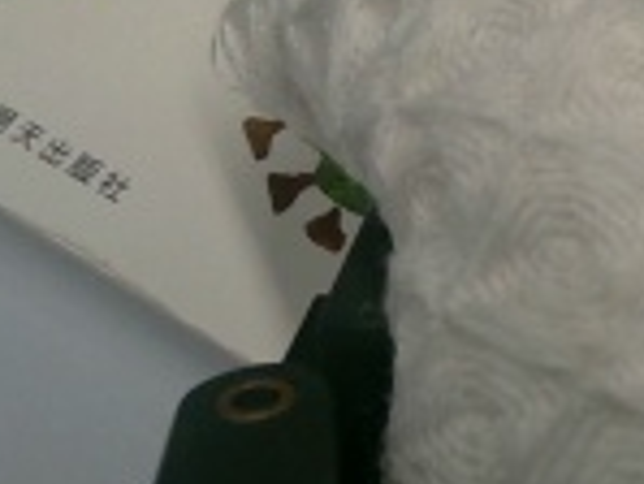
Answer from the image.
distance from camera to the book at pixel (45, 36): 15.4 cm.
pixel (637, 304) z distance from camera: 6.0 cm.
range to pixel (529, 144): 6.5 cm.
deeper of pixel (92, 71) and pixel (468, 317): Pixel (92, 71).
